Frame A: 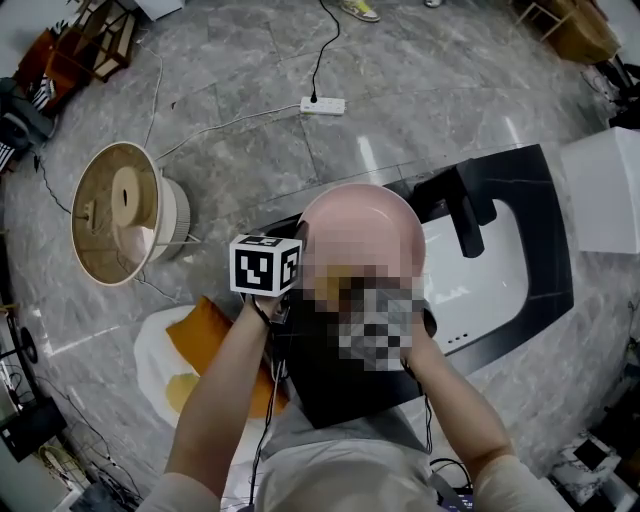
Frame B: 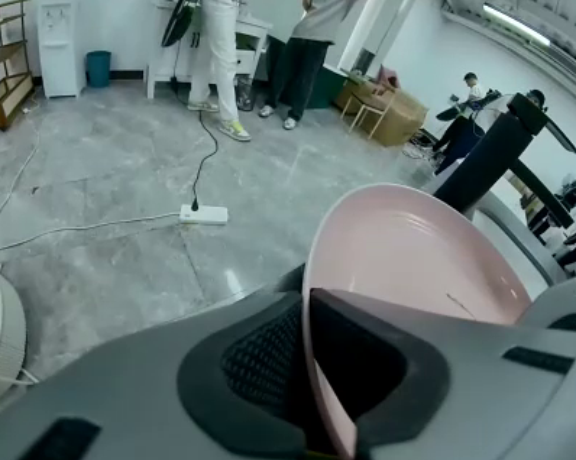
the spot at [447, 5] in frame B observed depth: 2.16 meters
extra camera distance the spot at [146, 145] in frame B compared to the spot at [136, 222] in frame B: 0.25 meters
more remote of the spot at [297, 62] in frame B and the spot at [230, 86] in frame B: the spot at [297, 62] in frame B
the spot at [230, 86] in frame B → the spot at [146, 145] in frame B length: 0.69 meters
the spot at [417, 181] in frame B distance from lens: 2.18 meters
